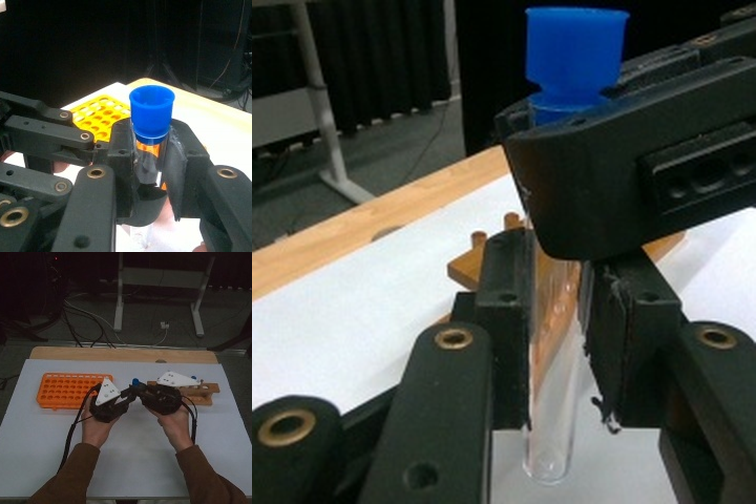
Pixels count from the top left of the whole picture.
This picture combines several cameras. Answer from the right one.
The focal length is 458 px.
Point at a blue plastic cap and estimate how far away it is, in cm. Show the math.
Pixel: (574, 51)
Endpoints: (525, 66), (620, 66)
Span in the image = 620 − 525 = 95 px
Real span ≈ 1.5 cm
Distance = focal length × real span / span in the image = 458 × 1.5 / 95 = 7.2 cm
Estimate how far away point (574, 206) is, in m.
0.074
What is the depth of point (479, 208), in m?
0.451
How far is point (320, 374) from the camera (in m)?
0.285
